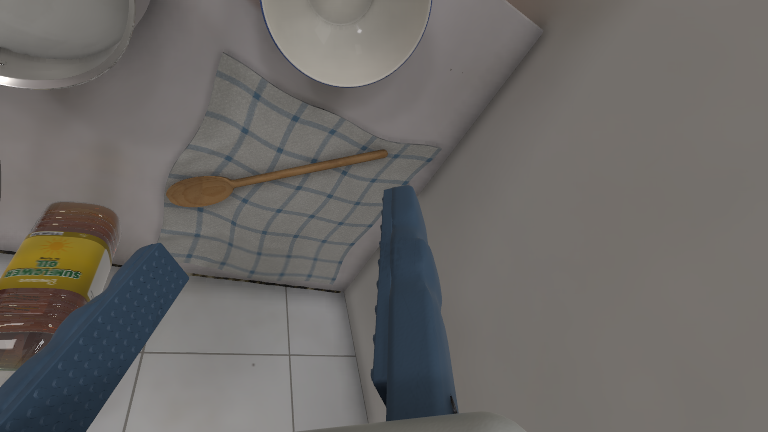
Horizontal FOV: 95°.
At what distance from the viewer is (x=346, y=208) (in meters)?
0.567

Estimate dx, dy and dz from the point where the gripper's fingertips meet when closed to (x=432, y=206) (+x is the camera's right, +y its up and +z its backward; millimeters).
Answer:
(73, 14, -415)

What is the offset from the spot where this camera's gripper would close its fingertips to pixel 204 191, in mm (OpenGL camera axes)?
(-244, 32, -340)

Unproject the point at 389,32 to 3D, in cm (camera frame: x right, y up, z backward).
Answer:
(0.6, 18.9, -36.5)

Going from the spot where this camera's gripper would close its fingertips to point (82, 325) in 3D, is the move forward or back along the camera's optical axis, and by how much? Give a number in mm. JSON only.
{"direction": "back", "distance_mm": 23}

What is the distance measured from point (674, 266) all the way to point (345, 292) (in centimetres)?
56.2

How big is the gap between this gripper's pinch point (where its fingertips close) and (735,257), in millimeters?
272

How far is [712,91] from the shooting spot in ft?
0.924

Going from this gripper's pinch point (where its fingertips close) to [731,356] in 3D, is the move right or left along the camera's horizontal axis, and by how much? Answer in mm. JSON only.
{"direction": "right", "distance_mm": 234}

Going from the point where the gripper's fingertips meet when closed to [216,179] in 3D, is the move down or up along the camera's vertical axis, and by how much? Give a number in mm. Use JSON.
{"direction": "up", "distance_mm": 47}

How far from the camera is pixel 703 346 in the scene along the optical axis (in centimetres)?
25.3

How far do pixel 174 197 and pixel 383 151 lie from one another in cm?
28.6

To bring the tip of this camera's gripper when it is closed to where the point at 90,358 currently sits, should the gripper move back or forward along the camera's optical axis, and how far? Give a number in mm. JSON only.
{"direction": "back", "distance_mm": 25}

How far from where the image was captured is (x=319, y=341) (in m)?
0.625

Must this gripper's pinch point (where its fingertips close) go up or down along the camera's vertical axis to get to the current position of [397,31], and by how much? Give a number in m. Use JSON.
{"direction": "up", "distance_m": 0.187}

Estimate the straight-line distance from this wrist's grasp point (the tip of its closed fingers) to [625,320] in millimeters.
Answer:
272

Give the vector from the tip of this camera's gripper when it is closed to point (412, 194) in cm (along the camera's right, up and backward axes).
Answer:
(0.8, 0.6, 1.4)

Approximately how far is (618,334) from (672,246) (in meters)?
0.084

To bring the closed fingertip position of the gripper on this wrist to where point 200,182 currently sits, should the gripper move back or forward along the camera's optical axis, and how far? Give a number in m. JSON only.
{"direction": "forward", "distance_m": 0.328}

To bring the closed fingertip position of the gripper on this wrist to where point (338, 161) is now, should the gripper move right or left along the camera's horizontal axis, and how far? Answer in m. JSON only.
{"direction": "left", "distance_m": 0.065}
